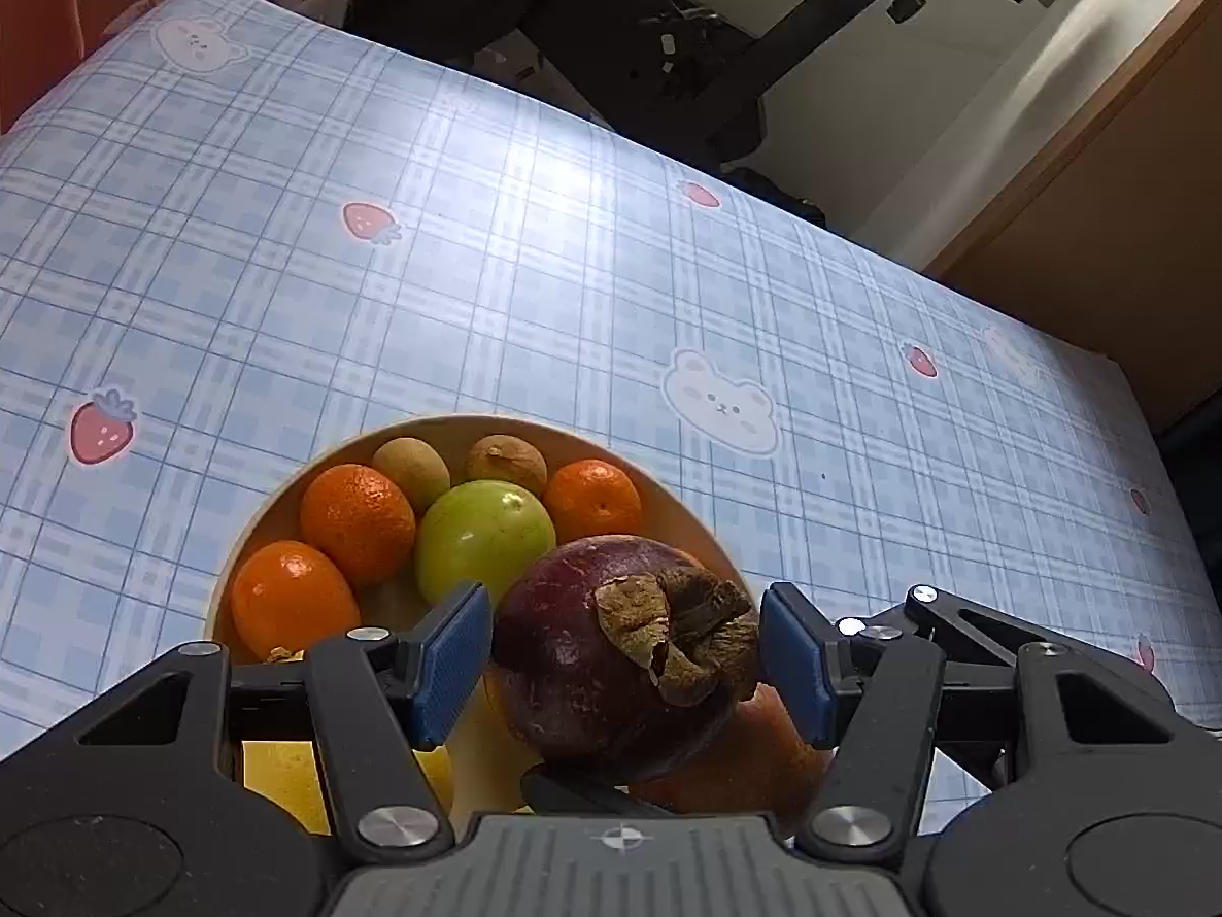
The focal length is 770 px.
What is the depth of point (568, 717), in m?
0.138
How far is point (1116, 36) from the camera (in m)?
0.625
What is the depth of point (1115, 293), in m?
0.638
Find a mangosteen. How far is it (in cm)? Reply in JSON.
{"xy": [615, 673], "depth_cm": 13.8}
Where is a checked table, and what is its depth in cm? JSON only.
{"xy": [435, 297], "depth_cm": 32.4}
